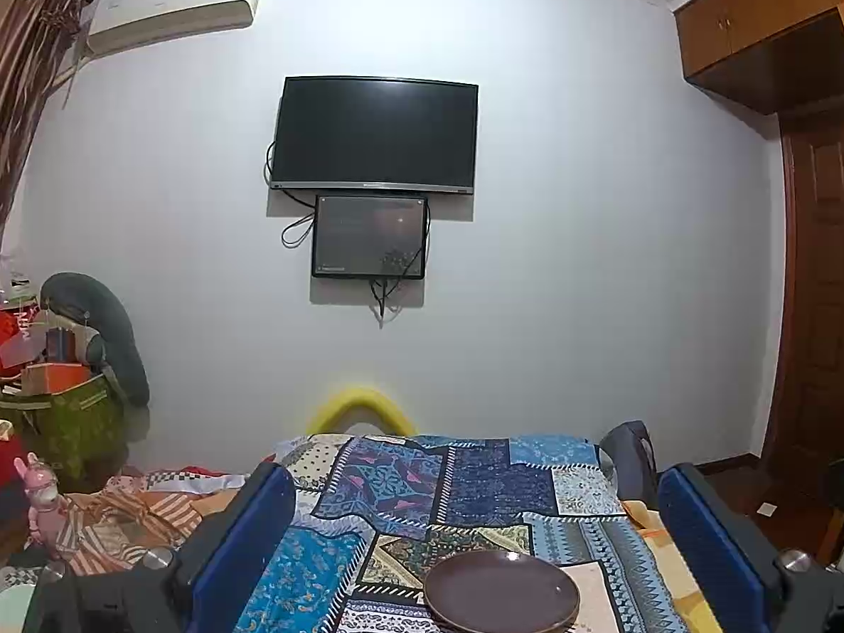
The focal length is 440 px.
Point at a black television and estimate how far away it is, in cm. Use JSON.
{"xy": [374, 135], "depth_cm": 139.4}
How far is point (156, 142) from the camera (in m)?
1.243
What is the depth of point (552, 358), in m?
1.734
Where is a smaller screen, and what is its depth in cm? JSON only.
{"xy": [370, 236], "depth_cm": 143.6}
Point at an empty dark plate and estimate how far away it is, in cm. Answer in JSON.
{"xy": [502, 594], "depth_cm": 49.6}
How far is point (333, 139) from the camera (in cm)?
136.1
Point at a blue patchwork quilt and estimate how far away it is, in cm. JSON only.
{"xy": [477, 494], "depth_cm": 77.6}
